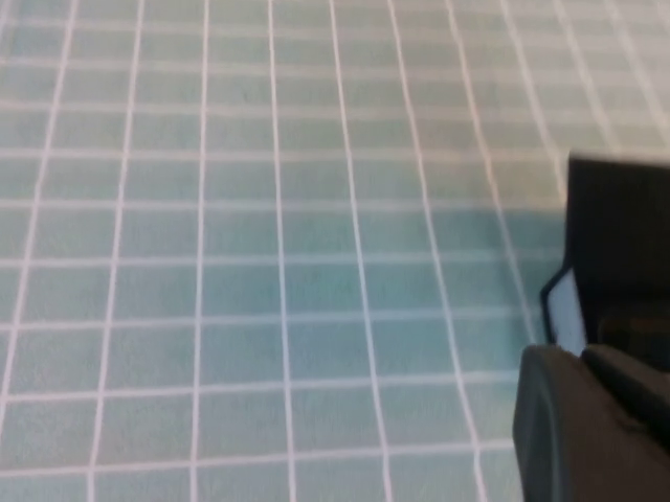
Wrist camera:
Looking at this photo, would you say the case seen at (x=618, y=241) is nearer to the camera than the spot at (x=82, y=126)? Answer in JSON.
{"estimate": true}
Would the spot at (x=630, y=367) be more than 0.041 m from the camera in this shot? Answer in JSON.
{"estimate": true}
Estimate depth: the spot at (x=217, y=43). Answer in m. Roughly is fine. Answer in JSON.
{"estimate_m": 0.46}
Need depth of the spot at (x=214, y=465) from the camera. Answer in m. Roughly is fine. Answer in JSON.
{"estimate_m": 0.31}
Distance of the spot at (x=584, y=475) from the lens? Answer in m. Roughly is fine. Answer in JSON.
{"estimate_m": 0.07}
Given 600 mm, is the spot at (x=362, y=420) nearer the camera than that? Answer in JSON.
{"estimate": true}
